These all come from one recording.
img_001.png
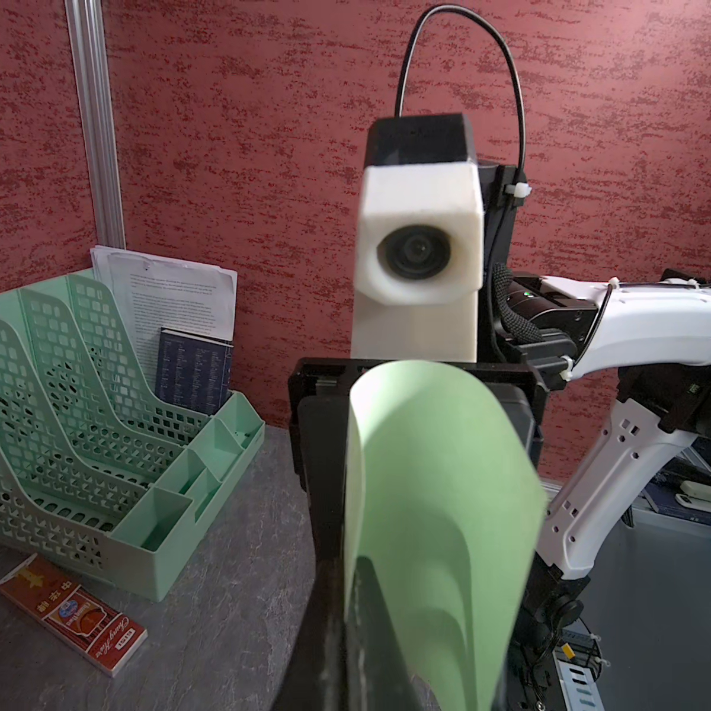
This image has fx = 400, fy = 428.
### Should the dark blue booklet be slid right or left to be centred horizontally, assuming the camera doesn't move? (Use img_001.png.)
right

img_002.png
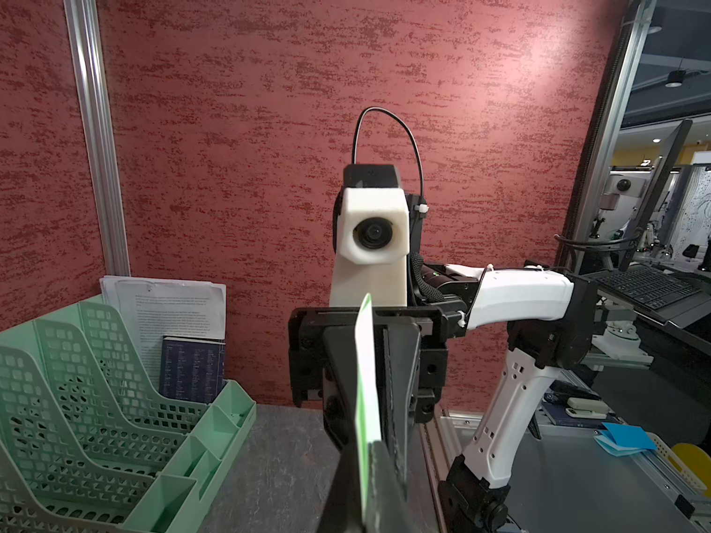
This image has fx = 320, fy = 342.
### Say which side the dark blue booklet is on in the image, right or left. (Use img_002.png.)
left

